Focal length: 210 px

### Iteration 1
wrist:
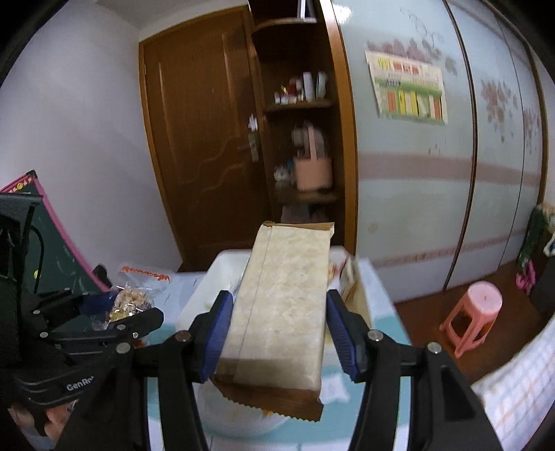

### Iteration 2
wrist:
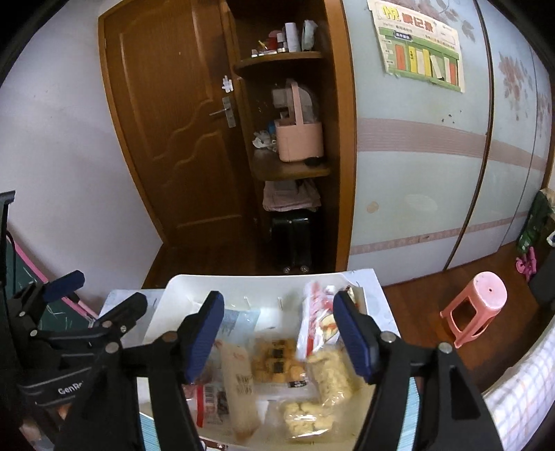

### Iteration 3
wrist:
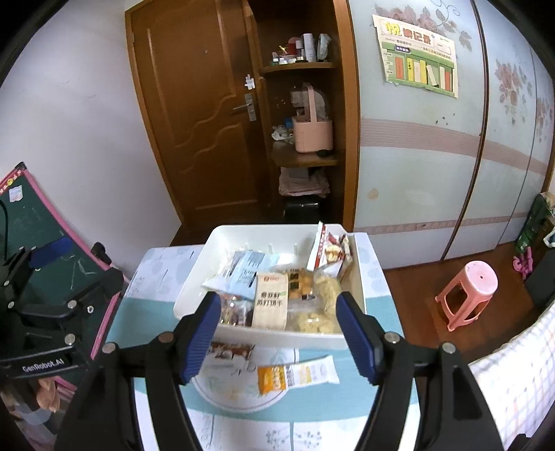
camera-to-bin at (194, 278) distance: 0.384 m
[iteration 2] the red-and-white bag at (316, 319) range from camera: 0.237 m
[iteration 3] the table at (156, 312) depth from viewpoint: 0.413 m
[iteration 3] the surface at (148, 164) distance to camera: 1.271 m
